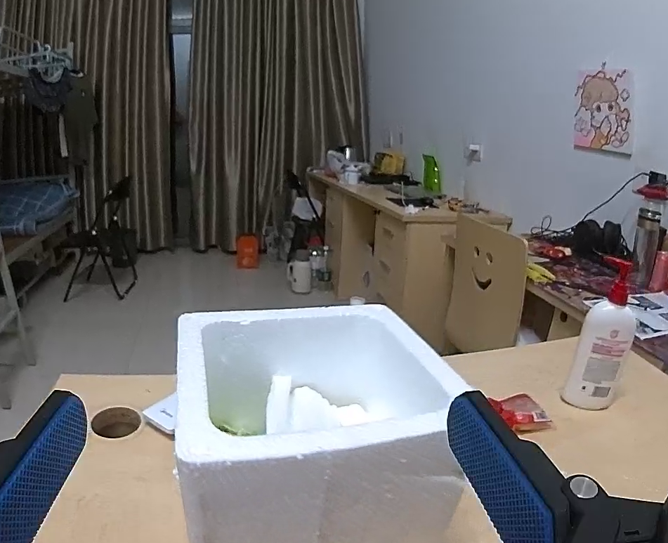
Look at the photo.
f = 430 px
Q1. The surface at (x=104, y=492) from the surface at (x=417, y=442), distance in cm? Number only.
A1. 28.7

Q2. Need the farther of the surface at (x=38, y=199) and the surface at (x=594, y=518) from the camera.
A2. surface at (x=38, y=199)

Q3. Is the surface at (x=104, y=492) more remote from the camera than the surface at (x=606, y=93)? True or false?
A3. False

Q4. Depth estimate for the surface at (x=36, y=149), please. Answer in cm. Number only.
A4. 289.8

